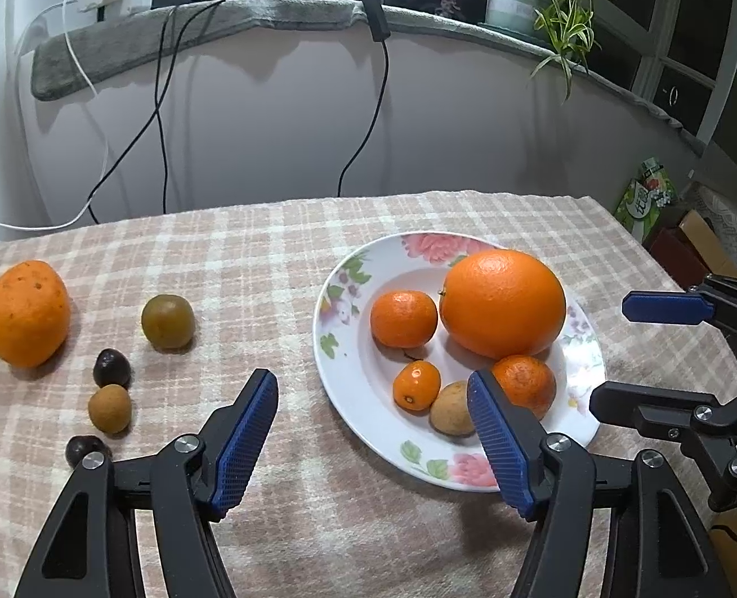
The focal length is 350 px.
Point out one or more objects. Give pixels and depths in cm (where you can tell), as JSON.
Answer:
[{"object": "rough orange", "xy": [26, 312]}, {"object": "green-brown fruit", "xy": [167, 320], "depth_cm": 17.2}, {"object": "worktop", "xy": [357, 518], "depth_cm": 13.5}]

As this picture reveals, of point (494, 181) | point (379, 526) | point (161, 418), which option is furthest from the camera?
point (494, 181)

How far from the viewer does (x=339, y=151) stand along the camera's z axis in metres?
0.446

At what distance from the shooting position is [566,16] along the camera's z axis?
0.279m

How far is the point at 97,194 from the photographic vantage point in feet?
1.191

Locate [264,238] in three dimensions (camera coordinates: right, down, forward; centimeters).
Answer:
(-8.3, -4.8, 26.7)

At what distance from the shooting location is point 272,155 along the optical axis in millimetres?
421

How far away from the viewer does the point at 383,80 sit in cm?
38.2

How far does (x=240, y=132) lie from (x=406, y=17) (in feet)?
0.843

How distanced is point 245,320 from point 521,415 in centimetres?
17.2

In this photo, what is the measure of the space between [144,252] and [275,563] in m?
0.236

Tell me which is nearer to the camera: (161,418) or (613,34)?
(161,418)

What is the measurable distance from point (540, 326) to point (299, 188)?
15.54 inches

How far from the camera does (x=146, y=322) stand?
16.9 cm

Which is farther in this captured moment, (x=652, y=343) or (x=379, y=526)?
(x=652, y=343)

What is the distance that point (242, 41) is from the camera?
0.298 meters

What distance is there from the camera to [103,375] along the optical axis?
0.481 ft

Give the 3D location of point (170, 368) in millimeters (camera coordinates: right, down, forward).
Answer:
(-116, 42, 177)
